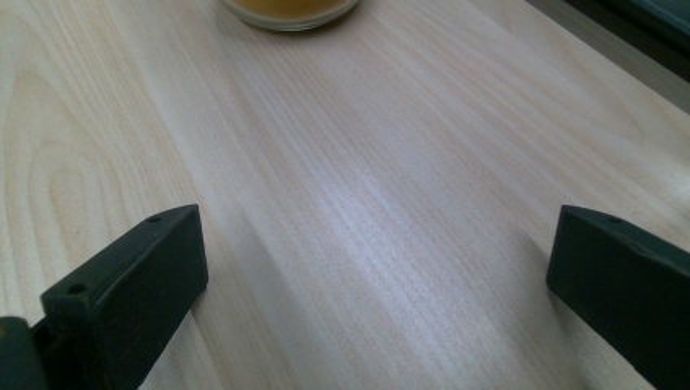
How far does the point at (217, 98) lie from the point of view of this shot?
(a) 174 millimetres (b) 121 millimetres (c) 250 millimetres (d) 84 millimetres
a

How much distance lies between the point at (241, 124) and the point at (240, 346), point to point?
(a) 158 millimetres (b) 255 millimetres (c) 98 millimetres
c

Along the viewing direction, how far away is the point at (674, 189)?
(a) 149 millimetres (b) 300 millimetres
a

